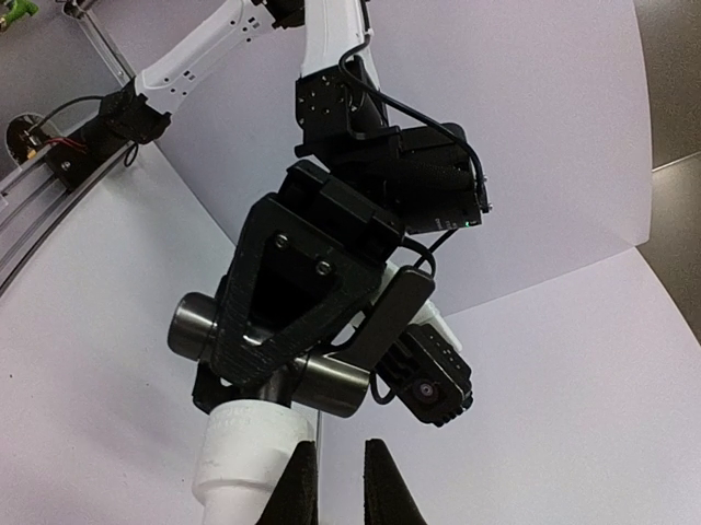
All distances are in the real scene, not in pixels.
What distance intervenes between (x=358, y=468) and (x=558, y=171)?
78.8 centimetres

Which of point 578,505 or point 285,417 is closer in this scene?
point 285,417

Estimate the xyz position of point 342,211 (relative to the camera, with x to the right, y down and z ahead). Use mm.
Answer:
(0, -23, 166)

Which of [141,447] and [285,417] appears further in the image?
[141,447]

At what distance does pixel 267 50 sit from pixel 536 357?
33.13 inches

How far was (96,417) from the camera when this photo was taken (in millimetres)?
373

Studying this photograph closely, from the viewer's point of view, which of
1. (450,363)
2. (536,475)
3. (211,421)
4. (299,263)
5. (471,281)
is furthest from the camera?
(471,281)

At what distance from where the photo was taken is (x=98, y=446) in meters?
0.356

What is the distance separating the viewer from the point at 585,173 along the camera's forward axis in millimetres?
690

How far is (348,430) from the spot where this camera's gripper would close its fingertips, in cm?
84.8

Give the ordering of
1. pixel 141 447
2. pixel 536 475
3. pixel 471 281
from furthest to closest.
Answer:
pixel 471 281
pixel 536 475
pixel 141 447

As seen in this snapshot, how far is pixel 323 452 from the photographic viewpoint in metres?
0.841

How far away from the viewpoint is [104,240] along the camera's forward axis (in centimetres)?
48.2

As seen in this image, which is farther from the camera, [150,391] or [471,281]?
[471,281]

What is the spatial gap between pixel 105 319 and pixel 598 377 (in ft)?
2.997

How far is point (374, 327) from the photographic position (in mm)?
144

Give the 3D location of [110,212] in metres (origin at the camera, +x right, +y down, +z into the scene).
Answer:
(-0.360, -0.079, 0.506)

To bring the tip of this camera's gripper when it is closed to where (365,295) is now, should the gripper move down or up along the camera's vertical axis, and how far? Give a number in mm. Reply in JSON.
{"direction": "up", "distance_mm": 37}

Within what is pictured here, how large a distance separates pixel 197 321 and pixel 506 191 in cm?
74.5

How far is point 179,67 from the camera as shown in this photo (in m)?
0.395

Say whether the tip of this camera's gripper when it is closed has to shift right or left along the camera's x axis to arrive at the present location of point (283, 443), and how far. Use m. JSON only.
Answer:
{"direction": "left", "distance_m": 0.020}

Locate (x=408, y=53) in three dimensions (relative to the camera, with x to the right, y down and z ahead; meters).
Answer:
(0.111, -0.359, 0.569)

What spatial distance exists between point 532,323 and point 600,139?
1.513 ft

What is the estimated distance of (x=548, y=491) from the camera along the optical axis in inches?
21.84

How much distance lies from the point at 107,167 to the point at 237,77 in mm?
273

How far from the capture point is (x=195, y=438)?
1.675 feet

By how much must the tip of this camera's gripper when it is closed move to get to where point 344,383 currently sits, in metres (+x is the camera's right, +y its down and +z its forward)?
(-0.002, -0.003, 0.053)
